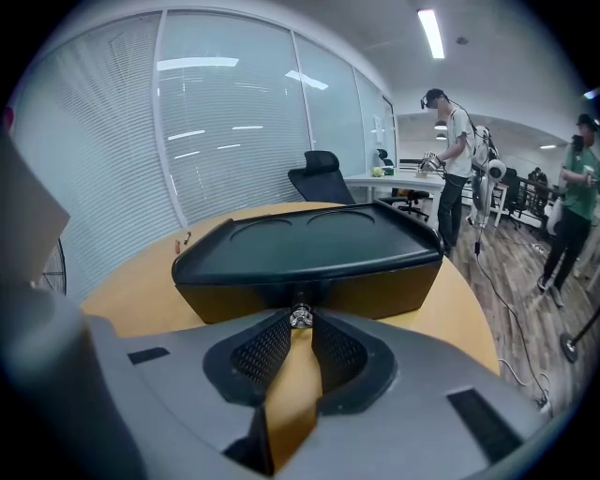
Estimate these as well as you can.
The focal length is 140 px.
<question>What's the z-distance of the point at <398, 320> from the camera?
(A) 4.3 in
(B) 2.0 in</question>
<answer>A</answer>
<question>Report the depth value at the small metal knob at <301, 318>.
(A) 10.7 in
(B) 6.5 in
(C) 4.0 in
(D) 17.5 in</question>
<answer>C</answer>
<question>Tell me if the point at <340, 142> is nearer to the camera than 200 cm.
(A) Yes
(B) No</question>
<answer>A</answer>
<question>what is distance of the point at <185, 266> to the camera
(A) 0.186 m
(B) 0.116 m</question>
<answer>B</answer>
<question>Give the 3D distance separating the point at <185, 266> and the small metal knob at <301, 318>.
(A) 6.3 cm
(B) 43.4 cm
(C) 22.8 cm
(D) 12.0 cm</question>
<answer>D</answer>
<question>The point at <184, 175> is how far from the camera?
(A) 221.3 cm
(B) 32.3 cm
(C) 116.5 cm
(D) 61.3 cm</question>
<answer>D</answer>
